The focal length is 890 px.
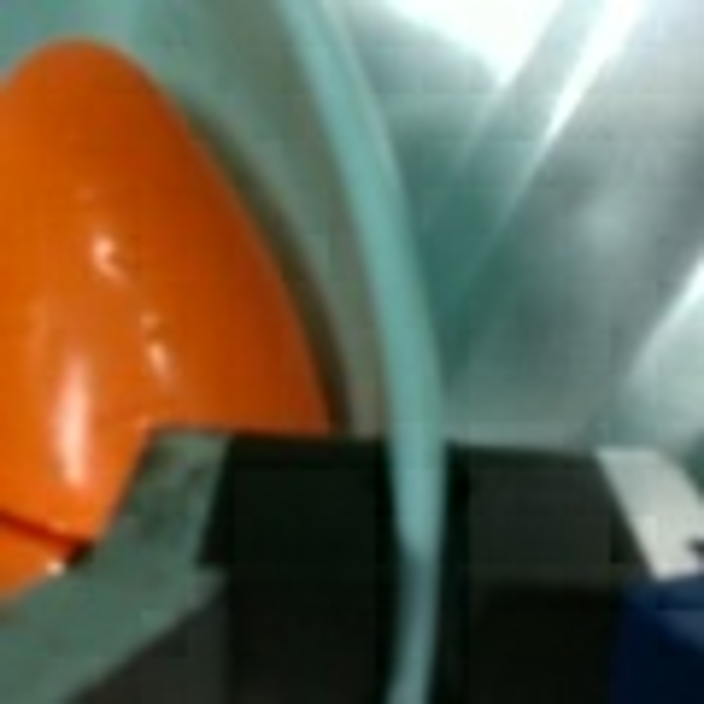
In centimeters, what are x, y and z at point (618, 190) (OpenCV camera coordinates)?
(2.2, -1.8, 8.4)

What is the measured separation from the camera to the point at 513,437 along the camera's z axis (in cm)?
9.0

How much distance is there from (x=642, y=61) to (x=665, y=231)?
1.5cm

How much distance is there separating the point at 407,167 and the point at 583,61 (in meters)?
0.02

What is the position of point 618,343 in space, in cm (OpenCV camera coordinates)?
(2.3, -0.4, 8.6)

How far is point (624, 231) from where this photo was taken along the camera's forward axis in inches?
3.31

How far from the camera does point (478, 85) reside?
0.281 feet

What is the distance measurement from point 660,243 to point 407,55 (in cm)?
3.0

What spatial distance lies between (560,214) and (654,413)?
0.02m

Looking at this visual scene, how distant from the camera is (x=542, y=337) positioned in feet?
0.29

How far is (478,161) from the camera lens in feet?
0.28

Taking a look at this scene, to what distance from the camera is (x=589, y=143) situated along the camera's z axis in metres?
0.08

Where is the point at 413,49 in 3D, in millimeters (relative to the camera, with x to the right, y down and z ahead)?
(3, -32, 87)

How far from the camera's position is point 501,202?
87 mm

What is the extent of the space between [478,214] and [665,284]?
19mm

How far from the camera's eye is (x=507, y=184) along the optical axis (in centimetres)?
8.6

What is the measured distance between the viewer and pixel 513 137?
0.281 ft

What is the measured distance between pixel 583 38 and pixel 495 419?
37 mm
